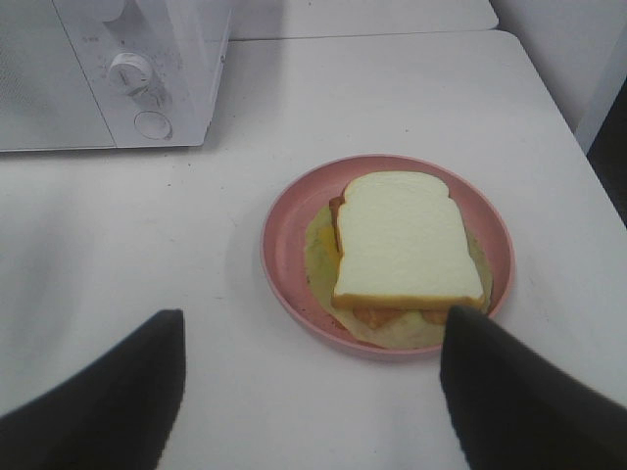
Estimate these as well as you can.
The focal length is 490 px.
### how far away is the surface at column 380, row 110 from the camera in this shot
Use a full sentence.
The depth of the surface at column 380, row 110 is 58.2 centimetres.

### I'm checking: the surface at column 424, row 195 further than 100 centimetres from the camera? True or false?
False.

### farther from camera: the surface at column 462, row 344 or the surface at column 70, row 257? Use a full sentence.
Of the surface at column 462, row 344 and the surface at column 70, row 257, the one sitting further away is the surface at column 70, row 257.

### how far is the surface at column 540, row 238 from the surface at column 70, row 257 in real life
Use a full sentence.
The vector from the surface at column 70, row 257 to the surface at column 540, row 238 has a length of 43.0 centimetres.

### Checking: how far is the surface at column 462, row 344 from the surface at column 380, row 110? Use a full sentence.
Measured in 3D, the distance from the surface at column 462, row 344 to the surface at column 380, row 110 is 50.2 centimetres.

